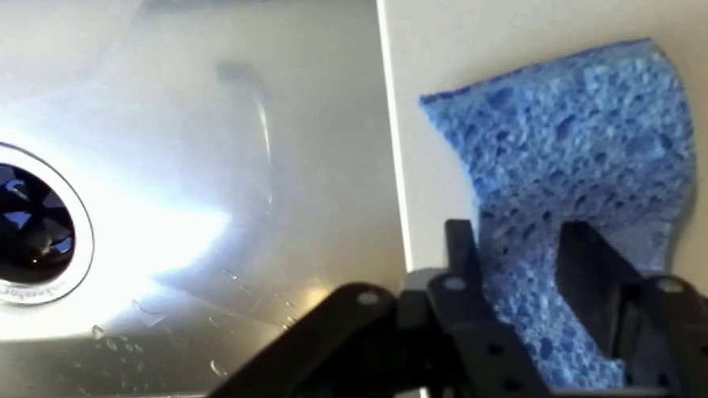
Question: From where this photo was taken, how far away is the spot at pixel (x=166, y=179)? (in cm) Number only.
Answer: 38.0

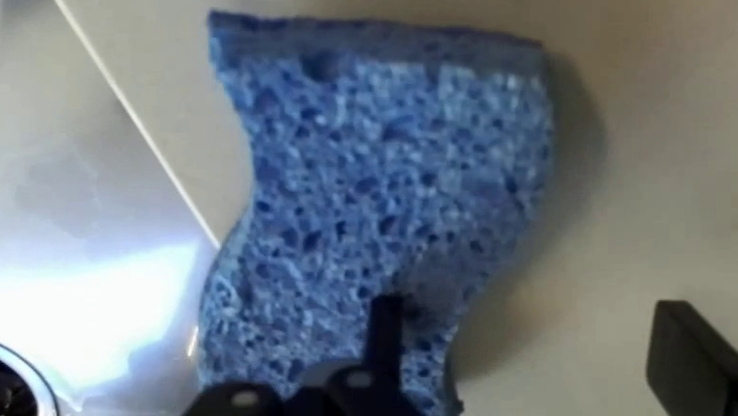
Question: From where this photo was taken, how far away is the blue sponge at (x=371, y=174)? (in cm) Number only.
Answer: 14.8

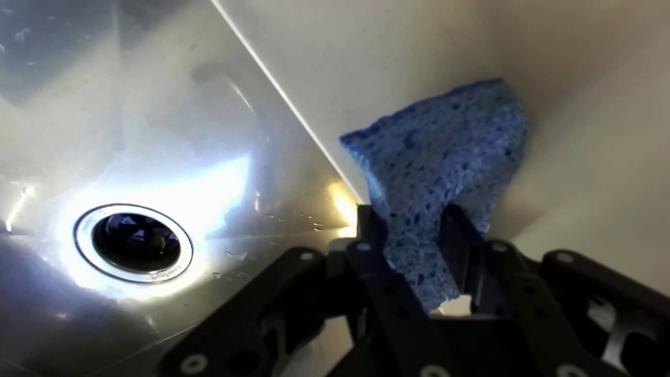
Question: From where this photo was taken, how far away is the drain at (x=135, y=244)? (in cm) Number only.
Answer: 42.9

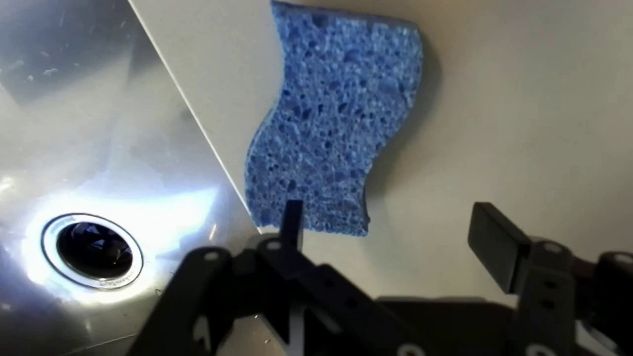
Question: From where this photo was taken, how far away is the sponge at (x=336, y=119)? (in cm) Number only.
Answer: 16.3

